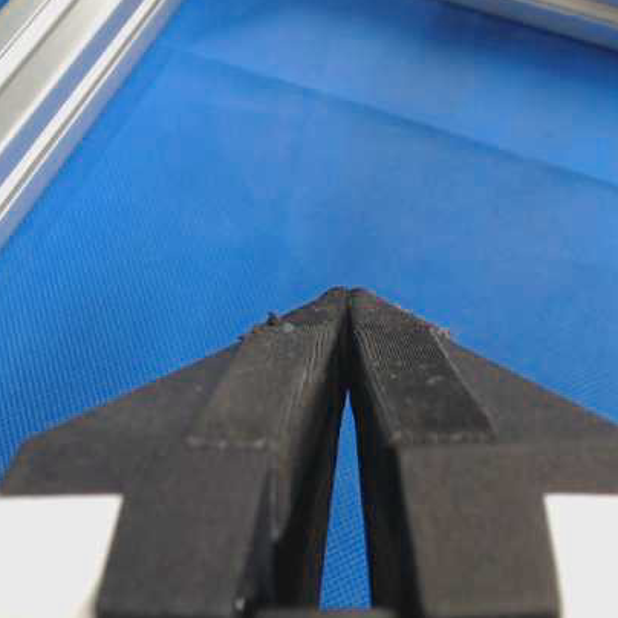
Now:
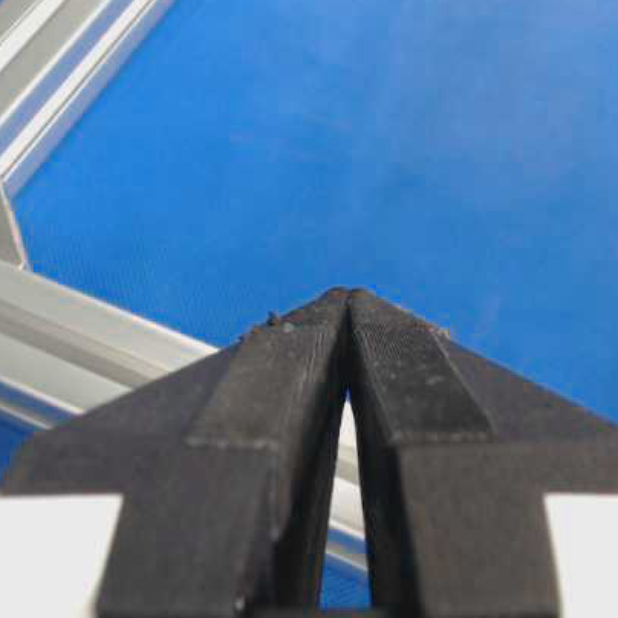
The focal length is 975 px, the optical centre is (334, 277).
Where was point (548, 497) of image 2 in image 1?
on the gripper
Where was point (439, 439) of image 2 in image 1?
on the gripper
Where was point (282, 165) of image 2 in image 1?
hidden
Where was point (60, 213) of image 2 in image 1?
out of view
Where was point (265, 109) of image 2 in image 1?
hidden
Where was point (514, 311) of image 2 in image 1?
out of view
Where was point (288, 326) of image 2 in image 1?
on the gripper
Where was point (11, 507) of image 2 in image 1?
on the gripper
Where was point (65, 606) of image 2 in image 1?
on the gripper
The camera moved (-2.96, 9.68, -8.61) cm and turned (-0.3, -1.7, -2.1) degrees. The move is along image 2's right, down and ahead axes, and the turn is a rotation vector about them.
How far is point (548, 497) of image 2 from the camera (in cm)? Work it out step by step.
Same point in image 1: it moves with the camera, so can't triangulate
Estimated depth: about 7.0 cm
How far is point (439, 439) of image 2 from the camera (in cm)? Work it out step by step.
Same point in image 1: it moves with the camera, so can't triangulate
Estimated depth: about 7.9 cm
